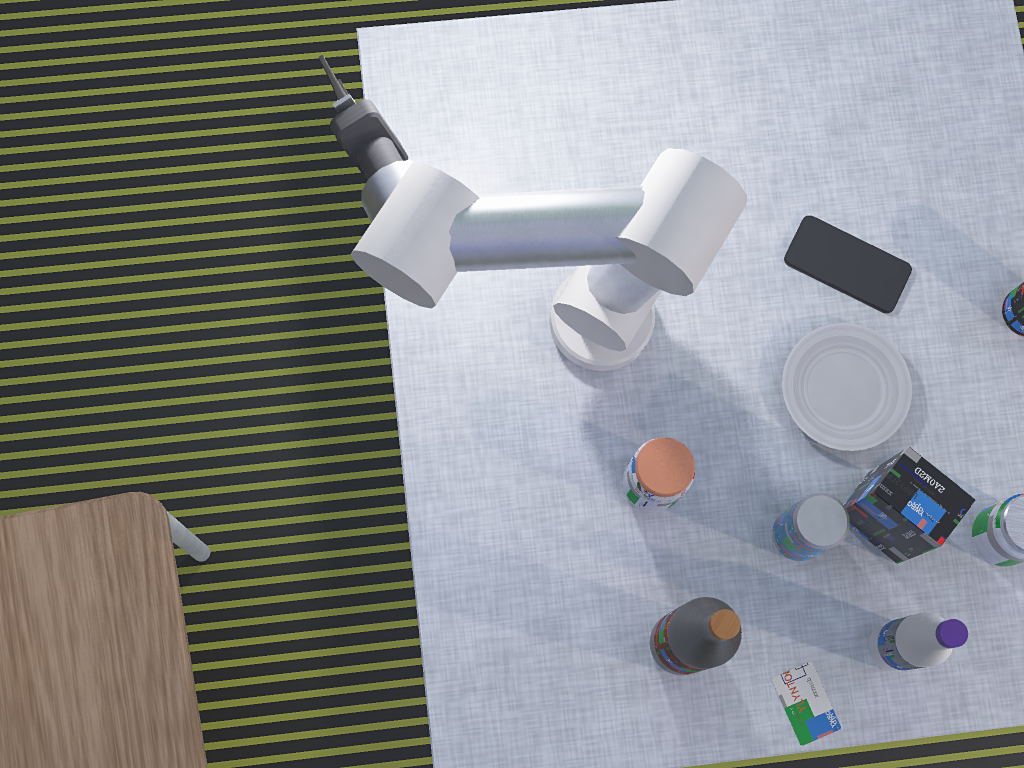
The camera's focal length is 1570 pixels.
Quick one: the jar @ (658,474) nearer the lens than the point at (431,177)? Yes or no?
no
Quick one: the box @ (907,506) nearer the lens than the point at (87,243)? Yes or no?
yes
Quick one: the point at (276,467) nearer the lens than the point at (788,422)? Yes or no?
no
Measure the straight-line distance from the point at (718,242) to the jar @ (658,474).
It's about 1.2 feet.
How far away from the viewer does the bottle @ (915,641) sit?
The depth is 5.7 feet.
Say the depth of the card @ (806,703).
Estimated at 6.1 feet.
